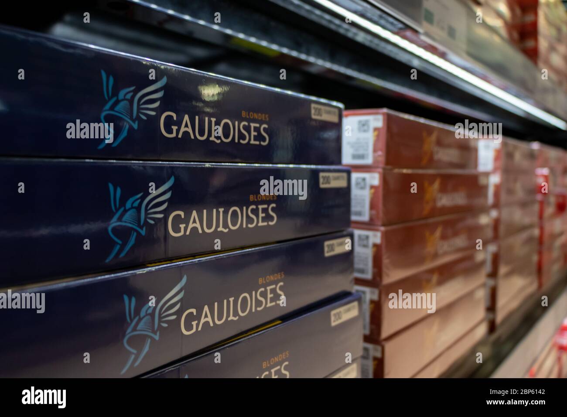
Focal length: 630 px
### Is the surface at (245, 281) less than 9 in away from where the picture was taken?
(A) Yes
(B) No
B

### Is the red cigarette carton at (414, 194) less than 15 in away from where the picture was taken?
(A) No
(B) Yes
A

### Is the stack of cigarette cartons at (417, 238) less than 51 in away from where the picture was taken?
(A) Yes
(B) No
A

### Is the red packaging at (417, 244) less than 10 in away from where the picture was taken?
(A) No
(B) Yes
A

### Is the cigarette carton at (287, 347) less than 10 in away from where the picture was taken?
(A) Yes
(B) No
B

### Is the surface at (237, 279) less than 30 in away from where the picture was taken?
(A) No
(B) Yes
B

